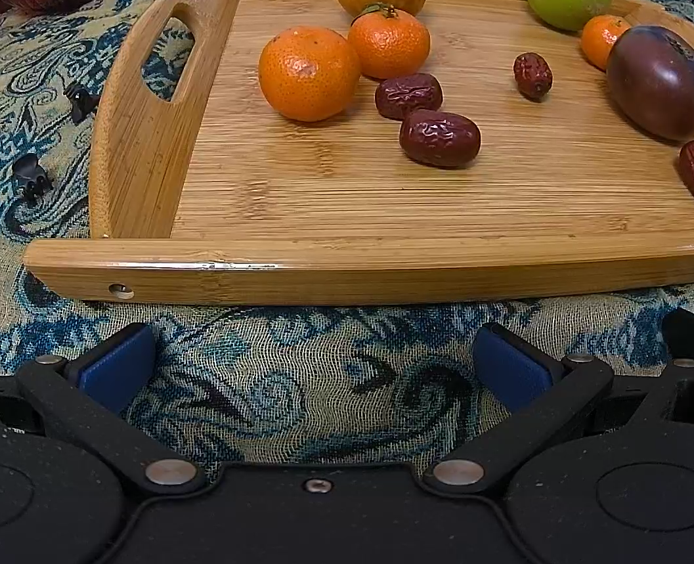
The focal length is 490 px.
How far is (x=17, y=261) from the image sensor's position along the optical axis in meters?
0.163

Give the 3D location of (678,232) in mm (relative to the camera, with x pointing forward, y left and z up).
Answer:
(149, -121, 13)

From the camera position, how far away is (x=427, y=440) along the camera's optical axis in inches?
5.58

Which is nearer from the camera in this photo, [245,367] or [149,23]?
[245,367]

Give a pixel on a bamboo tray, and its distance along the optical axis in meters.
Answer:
(385, 250), 0.139 meters

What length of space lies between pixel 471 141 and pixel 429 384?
0.092 metres

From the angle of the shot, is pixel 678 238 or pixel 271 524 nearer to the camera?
pixel 271 524

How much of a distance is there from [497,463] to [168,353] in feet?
0.365

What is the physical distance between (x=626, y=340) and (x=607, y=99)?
0.145m

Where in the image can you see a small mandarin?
(600, 40)

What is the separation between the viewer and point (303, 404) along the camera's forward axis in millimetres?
139

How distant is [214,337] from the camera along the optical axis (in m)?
0.148

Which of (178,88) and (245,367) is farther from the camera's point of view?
(178,88)

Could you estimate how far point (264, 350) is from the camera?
145mm

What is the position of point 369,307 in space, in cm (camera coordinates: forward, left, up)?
(15.8, -0.7, -0.8)

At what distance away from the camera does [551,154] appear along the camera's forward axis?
196 mm

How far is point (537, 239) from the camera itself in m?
0.143

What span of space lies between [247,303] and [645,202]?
167 millimetres

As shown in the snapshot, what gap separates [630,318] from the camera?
0.510ft

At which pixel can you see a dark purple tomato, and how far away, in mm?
(662, 81), 181 mm
